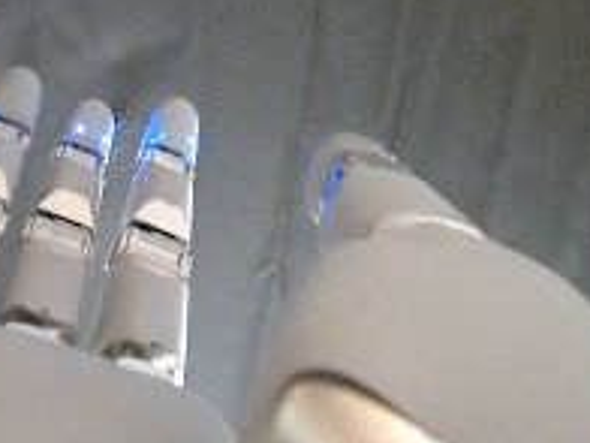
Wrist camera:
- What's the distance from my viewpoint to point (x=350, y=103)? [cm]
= 51.4
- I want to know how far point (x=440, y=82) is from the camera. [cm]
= 55.2
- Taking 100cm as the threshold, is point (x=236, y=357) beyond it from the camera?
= nope
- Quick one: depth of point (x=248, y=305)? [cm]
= 51.7
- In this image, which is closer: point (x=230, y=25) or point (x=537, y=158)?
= point (x=230, y=25)
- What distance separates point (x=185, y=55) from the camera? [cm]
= 43.4
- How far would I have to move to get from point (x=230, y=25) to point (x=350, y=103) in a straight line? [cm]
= 11.2
